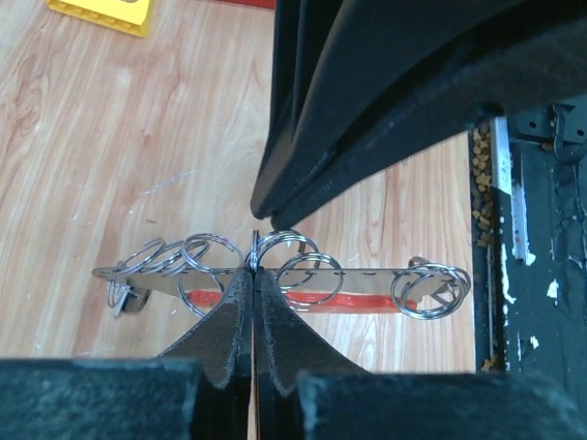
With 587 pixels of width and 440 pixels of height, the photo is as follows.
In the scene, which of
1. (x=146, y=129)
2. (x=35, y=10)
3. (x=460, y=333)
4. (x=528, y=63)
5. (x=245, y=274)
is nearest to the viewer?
(x=528, y=63)

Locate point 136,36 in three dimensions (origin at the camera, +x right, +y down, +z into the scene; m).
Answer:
(-0.140, -0.163, 0.389)

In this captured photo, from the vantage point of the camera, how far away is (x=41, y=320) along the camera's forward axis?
0.952 feet

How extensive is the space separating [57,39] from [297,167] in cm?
35.8

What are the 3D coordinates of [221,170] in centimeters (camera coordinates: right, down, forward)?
(-5.7, -3.9, 34.9)

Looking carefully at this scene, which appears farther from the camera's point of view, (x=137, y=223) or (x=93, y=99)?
(x=93, y=99)

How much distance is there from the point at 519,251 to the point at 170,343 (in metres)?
0.267

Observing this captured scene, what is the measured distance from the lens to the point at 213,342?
0.280 ft

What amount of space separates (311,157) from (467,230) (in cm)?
26.5

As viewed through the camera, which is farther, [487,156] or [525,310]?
[487,156]

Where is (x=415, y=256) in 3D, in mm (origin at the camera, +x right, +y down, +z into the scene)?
(90, 27, 340)

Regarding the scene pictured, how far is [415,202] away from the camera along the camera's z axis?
1.173 feet

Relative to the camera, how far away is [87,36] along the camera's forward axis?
38.3 centimetres

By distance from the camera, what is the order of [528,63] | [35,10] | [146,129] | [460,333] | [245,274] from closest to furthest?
[528,63] < [245,274] < [460,333] < [146,129] < [35,10]

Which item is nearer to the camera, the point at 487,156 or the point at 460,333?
the point at 460,333

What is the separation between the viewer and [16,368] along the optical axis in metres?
0.032

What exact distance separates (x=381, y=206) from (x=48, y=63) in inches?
12.00

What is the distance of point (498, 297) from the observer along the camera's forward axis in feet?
1.122

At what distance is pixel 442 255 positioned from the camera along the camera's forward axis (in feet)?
1.125

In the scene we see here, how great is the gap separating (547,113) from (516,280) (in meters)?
0.152

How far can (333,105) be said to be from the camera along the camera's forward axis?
10.4cm

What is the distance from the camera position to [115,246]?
315 mm

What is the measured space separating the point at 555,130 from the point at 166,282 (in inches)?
13.77
